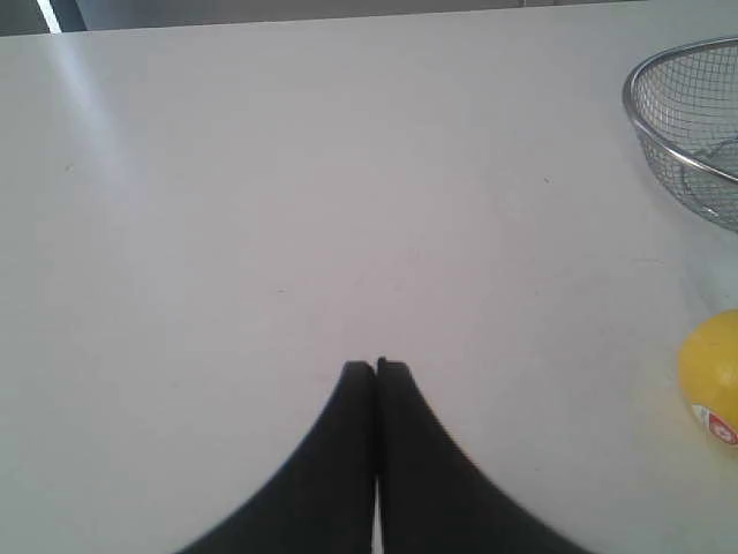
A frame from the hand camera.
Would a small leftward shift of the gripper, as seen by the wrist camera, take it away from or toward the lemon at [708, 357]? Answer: away from
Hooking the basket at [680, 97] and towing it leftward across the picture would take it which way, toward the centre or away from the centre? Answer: toward the centre
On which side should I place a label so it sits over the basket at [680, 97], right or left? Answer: right
